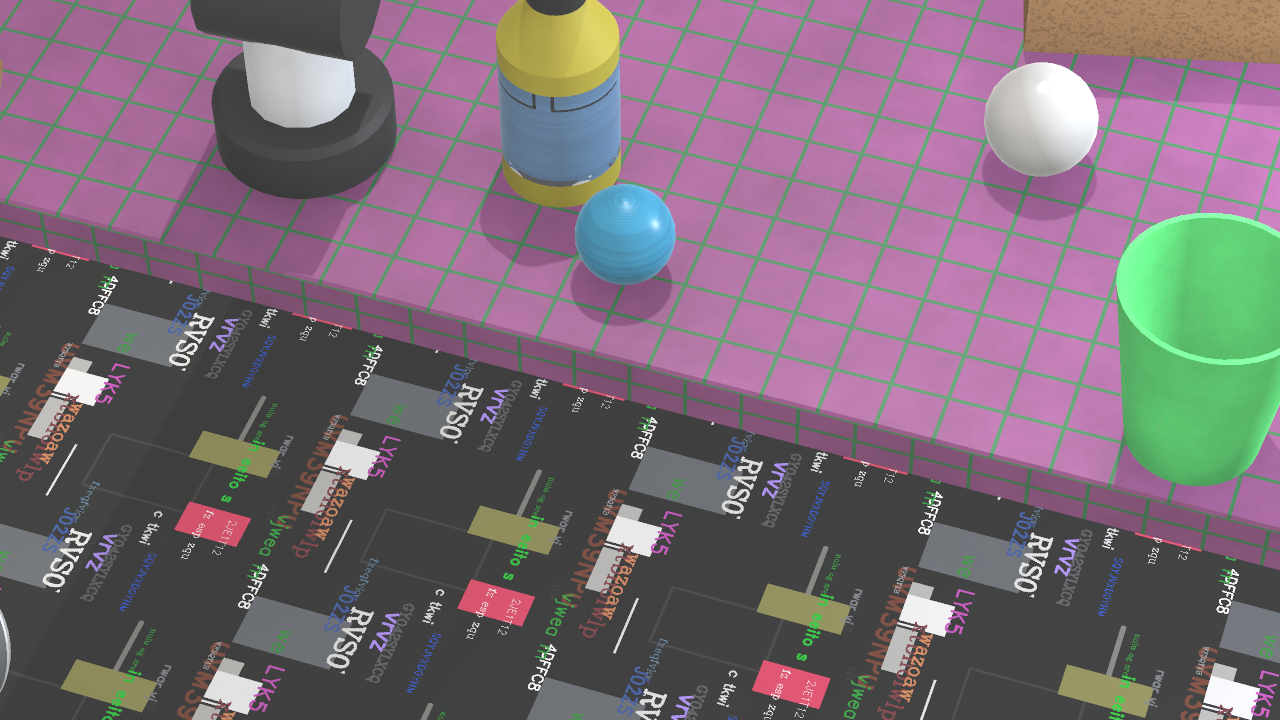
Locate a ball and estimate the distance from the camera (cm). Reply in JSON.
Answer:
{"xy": [625, 234], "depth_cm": 162.5}

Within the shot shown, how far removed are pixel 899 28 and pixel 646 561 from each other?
659 mm

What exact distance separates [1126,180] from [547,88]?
0.30 m

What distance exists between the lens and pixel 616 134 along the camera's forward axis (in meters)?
1.68

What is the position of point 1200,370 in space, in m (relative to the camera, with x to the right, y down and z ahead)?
(0.247, 0.005, 1.498)

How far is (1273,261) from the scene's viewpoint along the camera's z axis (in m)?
1.55

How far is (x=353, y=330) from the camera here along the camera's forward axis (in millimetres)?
2483

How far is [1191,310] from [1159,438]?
0.07 meters

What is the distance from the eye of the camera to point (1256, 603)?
2317mm

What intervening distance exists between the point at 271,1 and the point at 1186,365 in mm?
465

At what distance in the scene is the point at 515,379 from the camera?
2452 mm

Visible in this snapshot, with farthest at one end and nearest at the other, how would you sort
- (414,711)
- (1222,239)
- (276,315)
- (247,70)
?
(276,315), (414,711), (247,70), (1222,239)

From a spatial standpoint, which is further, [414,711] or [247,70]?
[414,711]

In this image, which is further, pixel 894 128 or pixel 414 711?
pixel 414 711

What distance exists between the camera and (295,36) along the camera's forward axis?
1623mm

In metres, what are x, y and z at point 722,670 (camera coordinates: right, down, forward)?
(0.056, 0.209, 2.283)

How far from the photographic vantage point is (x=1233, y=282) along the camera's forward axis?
5.151ft

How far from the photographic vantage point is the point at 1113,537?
2355 millimetres
